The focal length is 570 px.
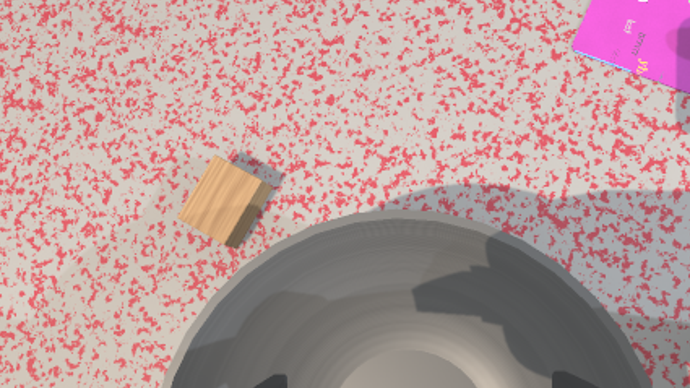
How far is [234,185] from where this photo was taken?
23.2 cm

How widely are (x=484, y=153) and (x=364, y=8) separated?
8.5 centimetres

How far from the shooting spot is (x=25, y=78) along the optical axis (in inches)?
10.96

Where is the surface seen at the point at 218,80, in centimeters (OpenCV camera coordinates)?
(-5.6, -5.1, 26.0)

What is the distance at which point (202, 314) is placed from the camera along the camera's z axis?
0.599 feet

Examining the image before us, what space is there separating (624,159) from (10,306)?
0.266m

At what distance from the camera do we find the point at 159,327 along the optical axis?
0.240 metres

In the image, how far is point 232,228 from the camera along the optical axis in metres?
0.228

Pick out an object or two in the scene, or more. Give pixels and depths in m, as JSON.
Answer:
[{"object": "block", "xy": [224, 202], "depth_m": 0.231}, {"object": "bowl", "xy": [398, 323], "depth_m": 0.217}, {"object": "card", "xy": [668, 0], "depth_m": 0.229}]

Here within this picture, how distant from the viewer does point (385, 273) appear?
0.672 feet

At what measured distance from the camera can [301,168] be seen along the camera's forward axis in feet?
0.801

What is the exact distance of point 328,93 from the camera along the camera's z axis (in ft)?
0.817

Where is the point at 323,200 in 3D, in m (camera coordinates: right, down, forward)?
(-0.009, 0.003, 0.239)
